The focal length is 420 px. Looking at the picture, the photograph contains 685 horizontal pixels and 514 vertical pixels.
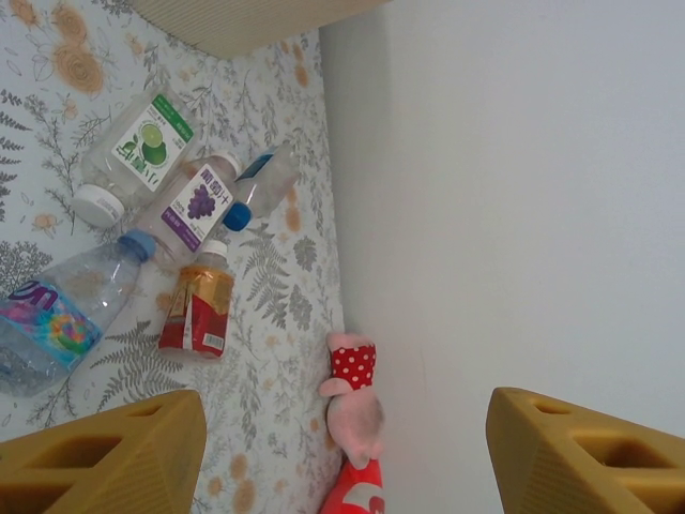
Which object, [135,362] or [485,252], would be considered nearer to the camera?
[135,362]

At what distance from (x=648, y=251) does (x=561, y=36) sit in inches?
13.70

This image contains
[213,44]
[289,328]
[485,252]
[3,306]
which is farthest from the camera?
[485,252]

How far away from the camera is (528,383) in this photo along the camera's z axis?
2.082 feet

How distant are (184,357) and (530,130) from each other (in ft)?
1.96

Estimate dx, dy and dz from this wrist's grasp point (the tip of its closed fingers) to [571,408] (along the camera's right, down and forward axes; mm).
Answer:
(42, -5, -14)

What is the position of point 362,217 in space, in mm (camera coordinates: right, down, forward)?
(35, -73, 804)

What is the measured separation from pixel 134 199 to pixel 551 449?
407mm

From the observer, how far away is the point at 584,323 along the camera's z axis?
622 mm

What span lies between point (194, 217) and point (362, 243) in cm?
40.6

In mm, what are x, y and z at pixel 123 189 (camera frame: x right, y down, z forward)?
(-201, -61, 382)

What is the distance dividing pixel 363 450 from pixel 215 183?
17.30 inches

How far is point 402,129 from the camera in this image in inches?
30.29

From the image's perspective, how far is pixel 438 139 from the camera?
0.74 meters

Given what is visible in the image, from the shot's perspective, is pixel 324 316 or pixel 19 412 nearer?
pixel 19 412

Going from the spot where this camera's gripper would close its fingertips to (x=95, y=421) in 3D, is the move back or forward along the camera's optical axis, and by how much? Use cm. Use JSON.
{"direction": "back", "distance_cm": 1.8}

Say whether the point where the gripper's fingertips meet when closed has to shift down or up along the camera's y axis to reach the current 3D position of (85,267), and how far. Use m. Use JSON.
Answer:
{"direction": "up", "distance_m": 0.025}

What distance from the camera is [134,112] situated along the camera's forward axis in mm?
403

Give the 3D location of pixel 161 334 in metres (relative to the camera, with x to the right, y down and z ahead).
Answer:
(-0.192, 0.083, 0.441)

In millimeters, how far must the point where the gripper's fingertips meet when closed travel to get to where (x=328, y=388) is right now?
588

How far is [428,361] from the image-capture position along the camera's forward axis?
73.9cm

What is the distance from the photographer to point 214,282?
442 millimetres

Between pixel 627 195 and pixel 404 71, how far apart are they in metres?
0.43

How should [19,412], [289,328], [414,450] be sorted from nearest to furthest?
[19,412], [289,328], [414,450]

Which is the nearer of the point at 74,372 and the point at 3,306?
the point at 3,306

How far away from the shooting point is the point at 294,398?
24.43 inches

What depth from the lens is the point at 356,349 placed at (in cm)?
68.0
